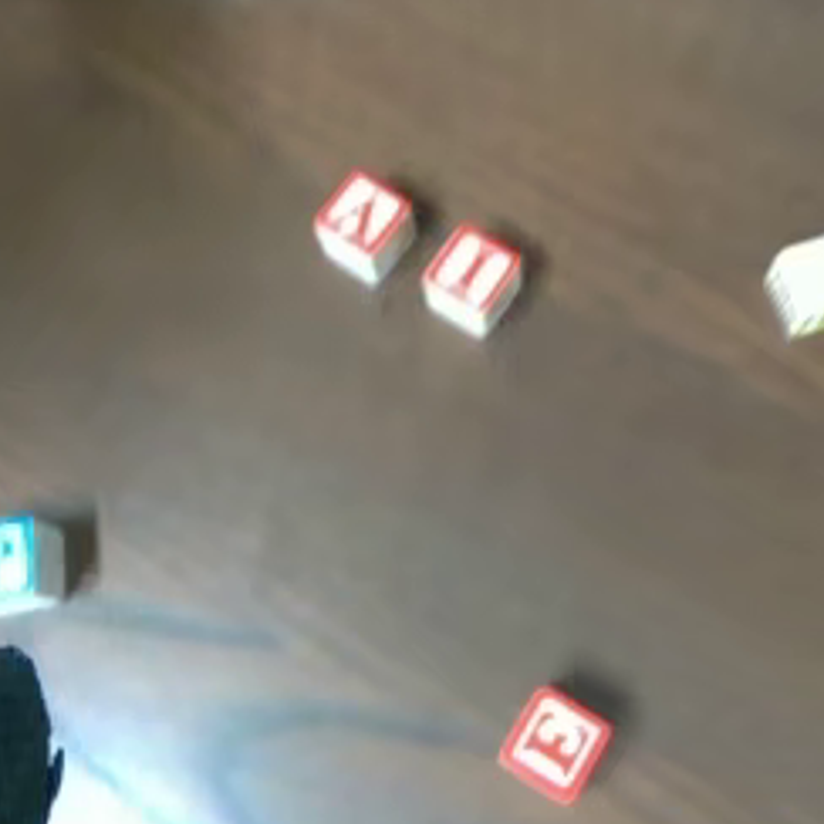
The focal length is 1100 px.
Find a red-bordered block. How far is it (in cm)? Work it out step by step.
Location: (555, 744)
Endpoints: (532, 784), (579, 706)
Size in pixels = √((579 - 532)² + (784 - 706)²) = 91 px
Physical size ≈ 3.1 cm
Distance = focal length × physical size / size in pixels = 1100 × 3.1 / 91 = 37.5 cm
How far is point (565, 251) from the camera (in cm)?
48.9
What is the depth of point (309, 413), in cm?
46.1
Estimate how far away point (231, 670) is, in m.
0.42
